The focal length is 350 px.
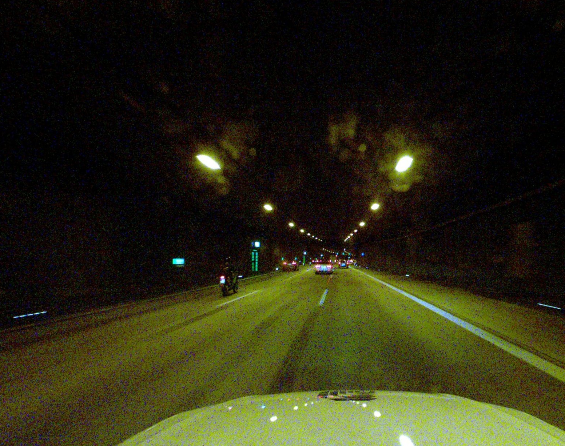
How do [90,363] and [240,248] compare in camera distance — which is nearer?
[90,363]

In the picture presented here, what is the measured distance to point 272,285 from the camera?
872 inches

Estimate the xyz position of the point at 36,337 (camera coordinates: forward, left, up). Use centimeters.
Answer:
(828, 510, -242)

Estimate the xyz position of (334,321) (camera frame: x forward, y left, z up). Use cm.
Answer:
(846, -130, -239)

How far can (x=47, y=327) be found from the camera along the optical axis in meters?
9.50

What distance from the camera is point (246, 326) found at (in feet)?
27.3

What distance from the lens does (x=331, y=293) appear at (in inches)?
632

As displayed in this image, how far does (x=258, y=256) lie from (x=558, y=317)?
118 ft

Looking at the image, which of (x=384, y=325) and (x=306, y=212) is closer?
(x=384, y=325)

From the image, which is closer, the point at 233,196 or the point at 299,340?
the point at 299,340

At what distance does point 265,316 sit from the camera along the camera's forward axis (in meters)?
9.94

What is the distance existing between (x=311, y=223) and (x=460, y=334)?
27.8 metres

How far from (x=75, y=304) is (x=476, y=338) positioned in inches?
508

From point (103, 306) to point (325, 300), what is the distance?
308 inches

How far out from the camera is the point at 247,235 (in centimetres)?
3727

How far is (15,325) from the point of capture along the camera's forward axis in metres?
10.2

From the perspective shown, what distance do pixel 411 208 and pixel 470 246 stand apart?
619 centimetres

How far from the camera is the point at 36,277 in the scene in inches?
481

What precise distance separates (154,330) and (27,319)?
14.5 feet

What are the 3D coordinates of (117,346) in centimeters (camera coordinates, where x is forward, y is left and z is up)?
(689, 295, -226)

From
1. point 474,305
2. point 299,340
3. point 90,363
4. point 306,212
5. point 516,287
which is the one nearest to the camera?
point 90,363

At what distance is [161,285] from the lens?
19.8 metres

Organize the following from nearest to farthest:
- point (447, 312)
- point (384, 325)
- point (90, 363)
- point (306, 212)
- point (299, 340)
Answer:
point (90, 363) → point (299, 340) → point (384, 325) → point (447, 312) → point (306, 212)
